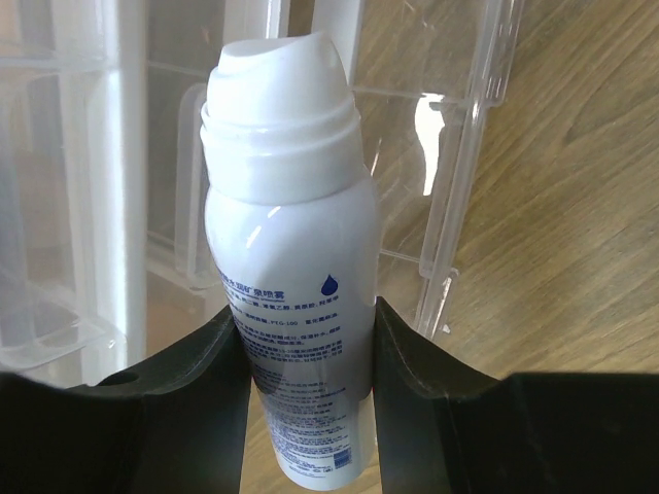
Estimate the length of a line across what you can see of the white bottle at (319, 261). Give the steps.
Actual size ≈ 3.6 cm
Opposite edges: (222, 272), (377, 256)
Apparent size = √((377 - 222)² + (272 - 256)²) = 156 px
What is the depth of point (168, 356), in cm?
8.8
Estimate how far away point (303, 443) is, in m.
0.13
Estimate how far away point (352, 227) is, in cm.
8.5
